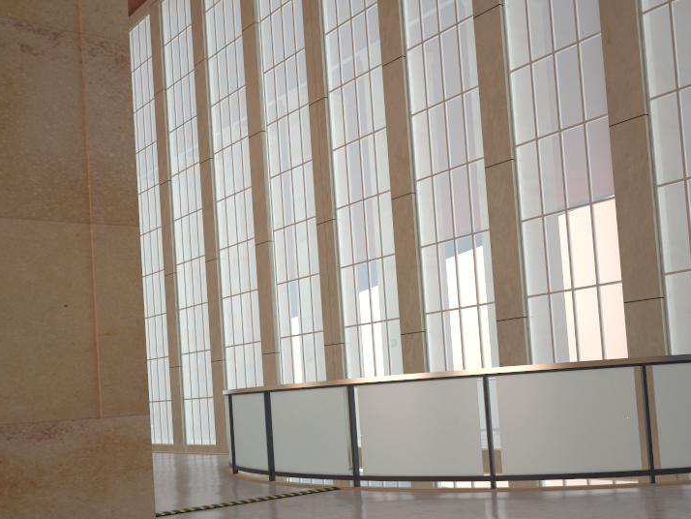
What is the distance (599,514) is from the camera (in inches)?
369

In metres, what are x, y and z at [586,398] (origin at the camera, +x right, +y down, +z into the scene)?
(3.39, 1.95, 11.91)

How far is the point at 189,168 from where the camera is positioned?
31639 mm

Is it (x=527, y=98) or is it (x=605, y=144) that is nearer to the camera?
(x=605, y=144)

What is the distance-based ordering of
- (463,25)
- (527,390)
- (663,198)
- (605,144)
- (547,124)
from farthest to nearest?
(463,25)
(547,124)
(605,144)
(663,198)
(527,390)

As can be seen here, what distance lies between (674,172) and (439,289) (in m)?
6.49

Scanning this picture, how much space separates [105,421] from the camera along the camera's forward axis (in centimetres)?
886

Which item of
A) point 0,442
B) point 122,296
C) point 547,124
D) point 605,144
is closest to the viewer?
point 0,442

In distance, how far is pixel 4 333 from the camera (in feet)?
27.7

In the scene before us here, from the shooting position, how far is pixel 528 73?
1921 centimetres

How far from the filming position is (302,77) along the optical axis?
2610cm

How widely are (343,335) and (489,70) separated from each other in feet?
26.9

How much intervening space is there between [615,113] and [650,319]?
410cm

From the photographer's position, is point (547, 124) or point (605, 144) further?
point (547, 124)

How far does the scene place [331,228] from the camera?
24404 millimetres

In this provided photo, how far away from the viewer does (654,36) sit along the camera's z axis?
1682cm

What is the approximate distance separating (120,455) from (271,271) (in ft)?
59.2

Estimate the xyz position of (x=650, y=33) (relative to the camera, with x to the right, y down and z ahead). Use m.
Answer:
(5.81, -4.26, 16.90)

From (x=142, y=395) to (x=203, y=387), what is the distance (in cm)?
2153

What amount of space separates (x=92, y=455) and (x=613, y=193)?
39.9 ft

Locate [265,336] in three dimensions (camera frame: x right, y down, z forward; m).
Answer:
(-2.52, 2.43, 26.91)

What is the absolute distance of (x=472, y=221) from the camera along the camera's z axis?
66.5 feet

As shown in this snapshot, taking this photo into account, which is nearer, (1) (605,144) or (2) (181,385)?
(1) (605,144)
